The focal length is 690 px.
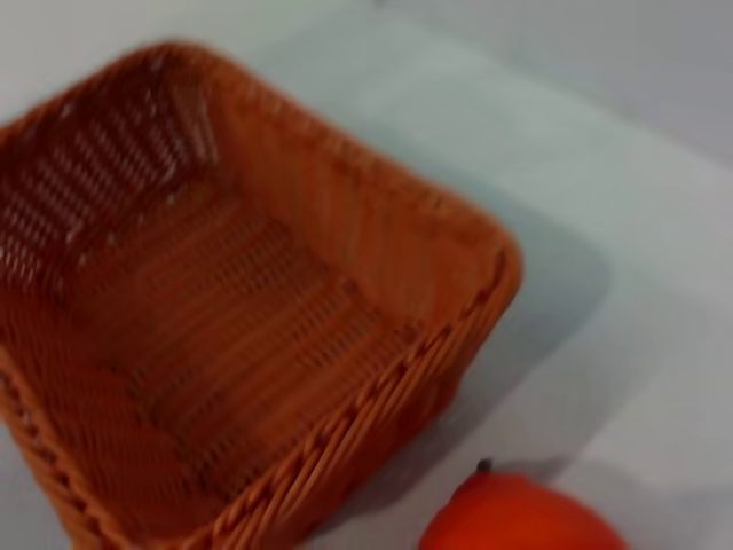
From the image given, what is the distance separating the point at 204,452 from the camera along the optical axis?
397 mm

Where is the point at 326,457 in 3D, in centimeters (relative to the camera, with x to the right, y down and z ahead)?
(-2.0, 7.6, 29.3)

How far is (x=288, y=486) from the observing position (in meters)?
0.29

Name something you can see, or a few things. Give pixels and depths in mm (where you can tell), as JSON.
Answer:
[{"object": "basket", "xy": [458, 218], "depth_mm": 360}, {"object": "orange", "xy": [527, 523]}]

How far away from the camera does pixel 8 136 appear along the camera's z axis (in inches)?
17.10

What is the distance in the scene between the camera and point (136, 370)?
43.4 cm

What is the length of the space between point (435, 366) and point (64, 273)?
298 mm

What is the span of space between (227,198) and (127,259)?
0.08m

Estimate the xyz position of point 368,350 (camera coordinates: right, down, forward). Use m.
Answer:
(-0.004, 0.045, 0.428)

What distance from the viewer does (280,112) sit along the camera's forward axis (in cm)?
42.5

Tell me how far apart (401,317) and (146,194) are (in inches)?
8.40

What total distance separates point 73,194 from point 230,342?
6.05 inches

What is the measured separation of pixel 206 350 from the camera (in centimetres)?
43.9

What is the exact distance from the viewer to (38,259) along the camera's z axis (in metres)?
0.47

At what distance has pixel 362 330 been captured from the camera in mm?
437
